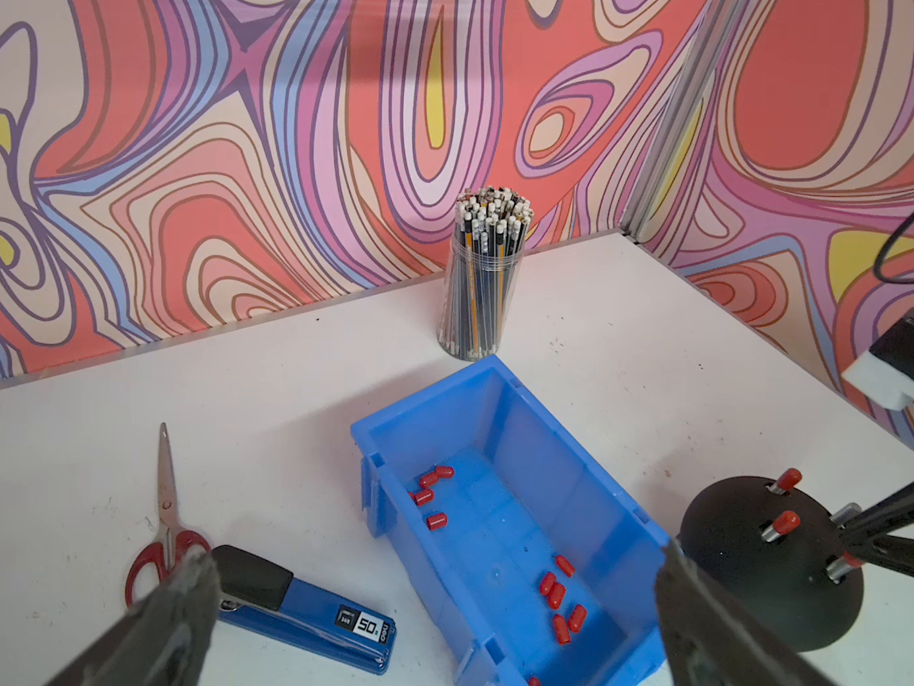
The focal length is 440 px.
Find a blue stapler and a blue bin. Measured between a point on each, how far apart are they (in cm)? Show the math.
Blue stapler: pixel (272, 605), depth ≈ 30.9 cm
Blue bin: pixel (531, 503), depth ≈ 42.5 cm
Difference across the image ≈ 20.9 cm
Depth difference = 42.5 − 30.9 = 11.6 cm
Distance = √(difference across the image² + depth difference²) = √(20.9² + 11.6²) = 23.9 cm
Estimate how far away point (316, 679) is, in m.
0.326
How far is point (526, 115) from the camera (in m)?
0.635
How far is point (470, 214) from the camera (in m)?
0.453
